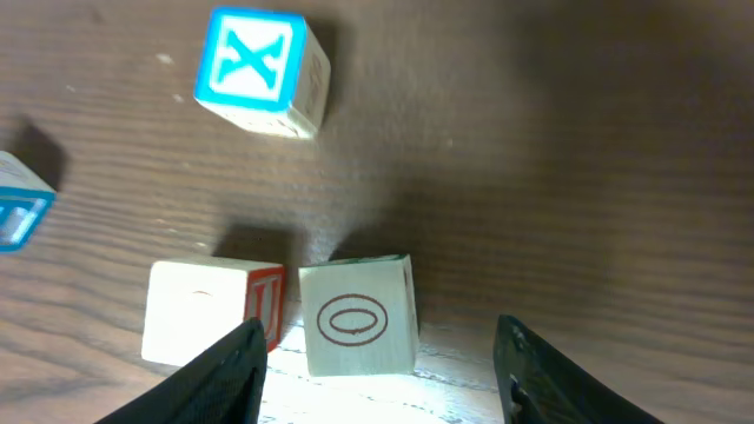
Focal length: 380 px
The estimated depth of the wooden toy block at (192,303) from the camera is 110 millimetres.
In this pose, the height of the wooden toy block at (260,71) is 30 millimetres.
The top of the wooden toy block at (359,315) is 31 millimetres above the table.
